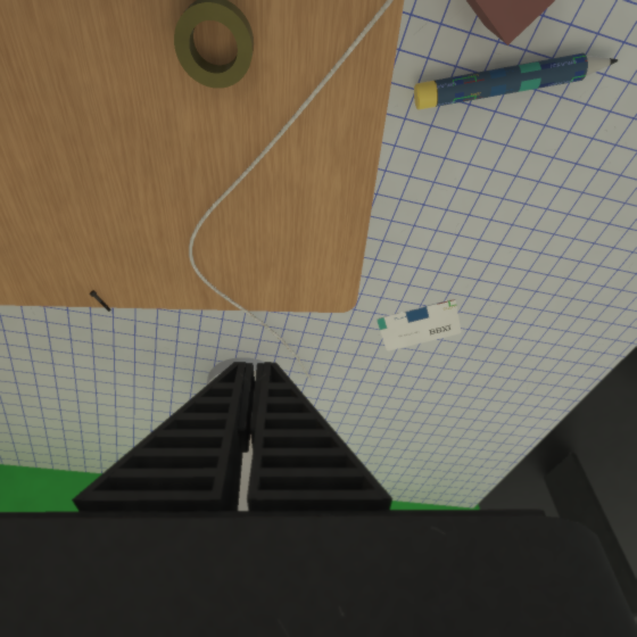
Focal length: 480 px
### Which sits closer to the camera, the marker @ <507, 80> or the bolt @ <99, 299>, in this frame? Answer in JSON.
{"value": "marker"}

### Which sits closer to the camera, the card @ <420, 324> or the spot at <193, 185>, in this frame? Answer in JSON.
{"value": "spot at <193, 185>"}

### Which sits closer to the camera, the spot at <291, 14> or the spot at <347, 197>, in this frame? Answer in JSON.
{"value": "spot at <291, 14>"}

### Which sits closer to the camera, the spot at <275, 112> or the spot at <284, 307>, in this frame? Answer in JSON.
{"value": "spot at <275, 112>"}

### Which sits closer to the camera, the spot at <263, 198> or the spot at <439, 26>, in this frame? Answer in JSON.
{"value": "spot at <439, 26>"}

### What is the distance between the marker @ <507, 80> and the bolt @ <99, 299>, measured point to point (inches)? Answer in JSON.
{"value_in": 16.2}

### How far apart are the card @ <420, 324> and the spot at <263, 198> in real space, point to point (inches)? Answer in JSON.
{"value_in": 8.9}

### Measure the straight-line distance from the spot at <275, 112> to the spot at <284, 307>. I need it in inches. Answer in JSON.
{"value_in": 7.9}

